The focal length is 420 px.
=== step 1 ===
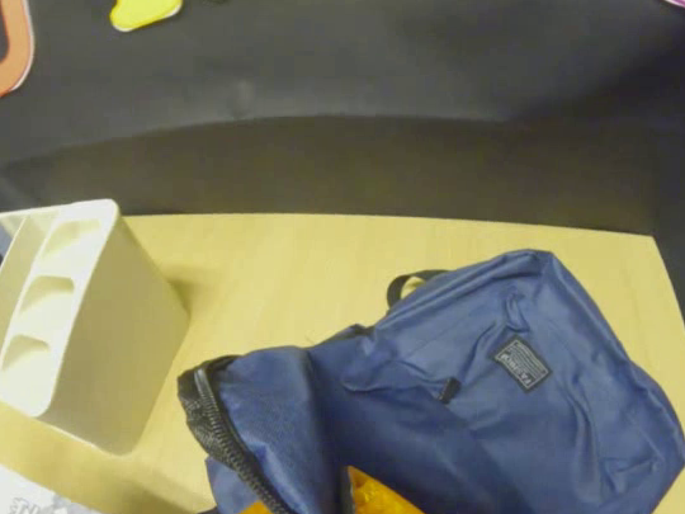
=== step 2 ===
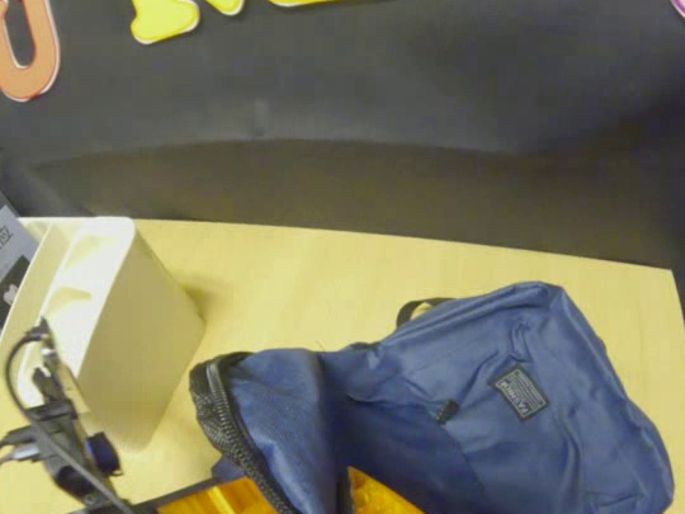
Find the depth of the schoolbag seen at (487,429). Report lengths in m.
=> 0.274 metres.
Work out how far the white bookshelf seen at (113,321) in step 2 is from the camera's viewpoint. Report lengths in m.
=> 0.339 metres.
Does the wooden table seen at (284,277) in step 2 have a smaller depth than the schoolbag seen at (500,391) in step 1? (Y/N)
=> N.
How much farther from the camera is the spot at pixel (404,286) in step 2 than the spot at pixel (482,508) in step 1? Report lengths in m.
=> 0.237 metres.
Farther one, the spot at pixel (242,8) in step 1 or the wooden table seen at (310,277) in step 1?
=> The wooden table seen at (310,277) in step 1.
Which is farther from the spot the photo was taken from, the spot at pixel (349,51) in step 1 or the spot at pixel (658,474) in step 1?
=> The spot at pixel (349,51) in step 1.
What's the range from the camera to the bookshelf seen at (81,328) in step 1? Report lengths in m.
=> 0.297 metres.
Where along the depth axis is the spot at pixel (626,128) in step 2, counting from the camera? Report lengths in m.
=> 0.272 metres.
